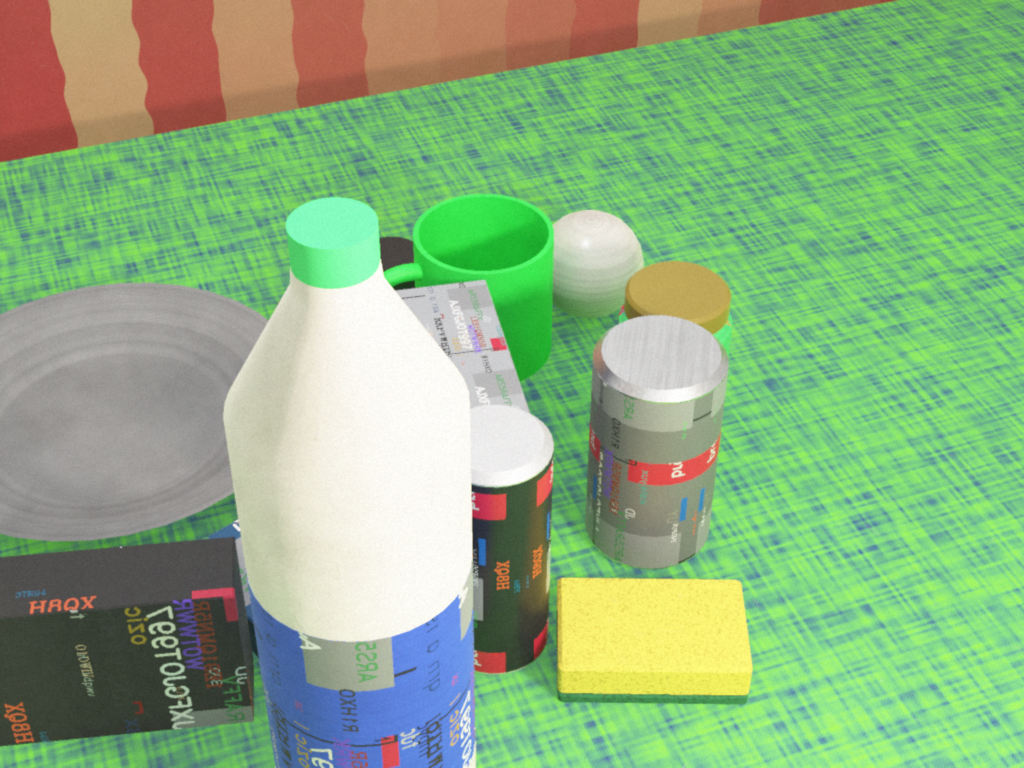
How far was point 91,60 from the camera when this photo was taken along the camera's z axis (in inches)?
48.26

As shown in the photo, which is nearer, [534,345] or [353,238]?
[353,238]

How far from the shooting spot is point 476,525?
70.3 cm

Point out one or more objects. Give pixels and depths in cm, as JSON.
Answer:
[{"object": "can", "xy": [654, 440], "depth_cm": 76.3}, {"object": "plate", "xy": [117, 408], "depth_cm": 91.6}]

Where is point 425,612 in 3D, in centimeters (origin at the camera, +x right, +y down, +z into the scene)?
(-3.2, 8.5, 59.0)

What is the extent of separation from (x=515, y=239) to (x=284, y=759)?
1.306 ft

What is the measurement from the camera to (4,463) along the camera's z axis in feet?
2.89

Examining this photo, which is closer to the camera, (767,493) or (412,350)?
(412,350)

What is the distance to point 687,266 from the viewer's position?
85.8 centimetres

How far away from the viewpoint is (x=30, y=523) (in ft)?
2.71

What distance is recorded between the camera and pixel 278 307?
541 mm

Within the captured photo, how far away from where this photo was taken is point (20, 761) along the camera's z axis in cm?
73.2

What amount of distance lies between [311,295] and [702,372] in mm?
285

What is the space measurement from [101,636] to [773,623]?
328 millimetres

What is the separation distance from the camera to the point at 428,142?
114.9 cm

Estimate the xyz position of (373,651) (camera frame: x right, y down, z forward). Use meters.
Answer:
(-0.052, 0.100, 0.591)

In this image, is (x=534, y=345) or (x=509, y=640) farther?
(x=534, y=345)

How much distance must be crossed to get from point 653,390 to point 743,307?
26.8 cm
